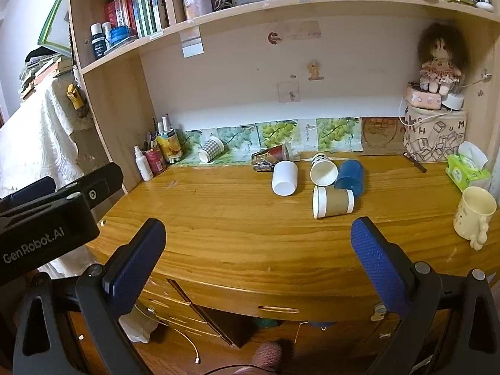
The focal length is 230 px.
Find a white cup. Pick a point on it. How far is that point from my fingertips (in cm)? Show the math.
Where the fingertips would meet: at (261, 218), depth ≈ 12.9 cm
White cup: at (285, 170), depth ≈ 60.0 cm
Ahead = object depth - fingertip depth = 60.0 - 12.9 = 47.1 cm
Right of the fingertips ≈ 6.8 cm
Down from the fingertips ≈ 0.6 cm
Straight-line distance = √(ahead² + right² + down²) = √(47.1² + 6.8² + 0.6²) = 47.6 cm
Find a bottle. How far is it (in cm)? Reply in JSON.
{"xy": [140, 160], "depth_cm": 76.1}
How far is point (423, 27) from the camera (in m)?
0.51
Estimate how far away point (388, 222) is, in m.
0.43
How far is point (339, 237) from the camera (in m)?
0.43
